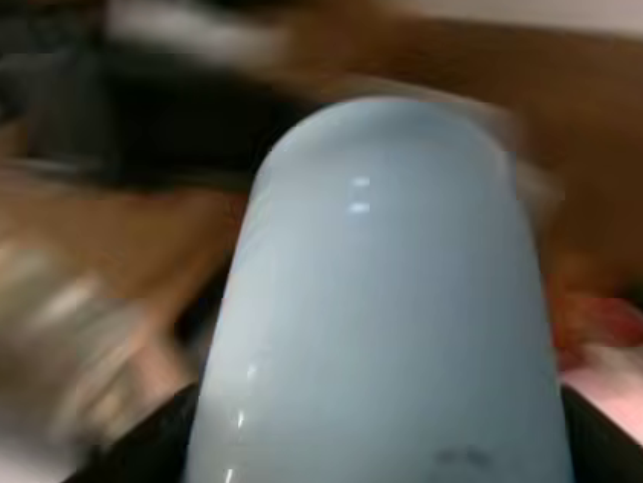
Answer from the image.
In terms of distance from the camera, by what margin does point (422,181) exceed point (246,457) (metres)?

0.021

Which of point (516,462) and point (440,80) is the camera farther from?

point (440,80)

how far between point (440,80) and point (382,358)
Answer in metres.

0.820

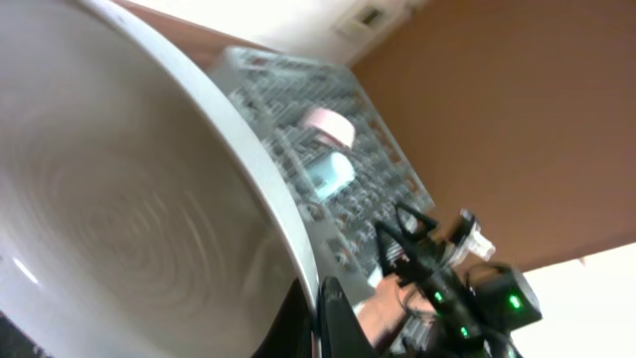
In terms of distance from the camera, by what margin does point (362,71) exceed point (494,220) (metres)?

0.185

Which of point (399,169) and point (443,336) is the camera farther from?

point (399,169)

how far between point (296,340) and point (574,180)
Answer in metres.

0.936

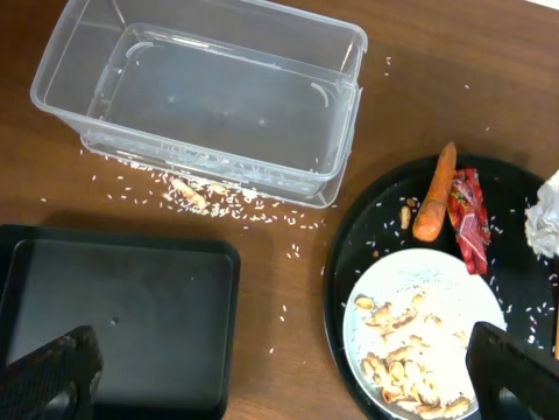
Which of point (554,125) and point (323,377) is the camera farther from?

point (554,125)

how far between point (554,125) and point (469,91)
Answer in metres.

0.129

